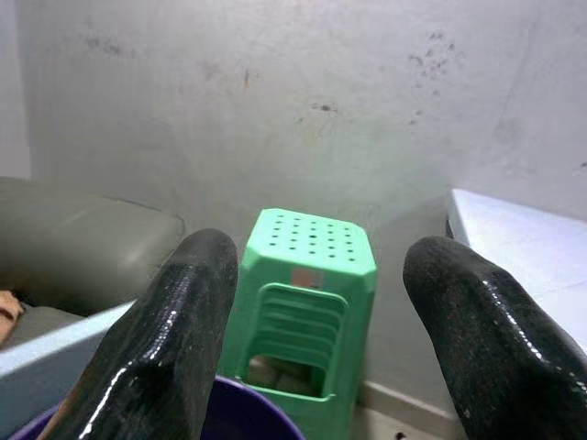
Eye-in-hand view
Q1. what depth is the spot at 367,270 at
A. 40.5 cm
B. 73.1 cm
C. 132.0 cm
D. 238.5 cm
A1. B

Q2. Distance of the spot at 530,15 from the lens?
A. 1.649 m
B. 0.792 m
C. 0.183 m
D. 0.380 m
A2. B

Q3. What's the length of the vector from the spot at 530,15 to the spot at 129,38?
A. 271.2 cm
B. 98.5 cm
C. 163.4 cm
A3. B

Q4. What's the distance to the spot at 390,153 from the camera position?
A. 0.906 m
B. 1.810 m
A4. A

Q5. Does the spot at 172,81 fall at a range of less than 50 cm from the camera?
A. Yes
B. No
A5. B

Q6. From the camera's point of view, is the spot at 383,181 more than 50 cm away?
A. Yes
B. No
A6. A

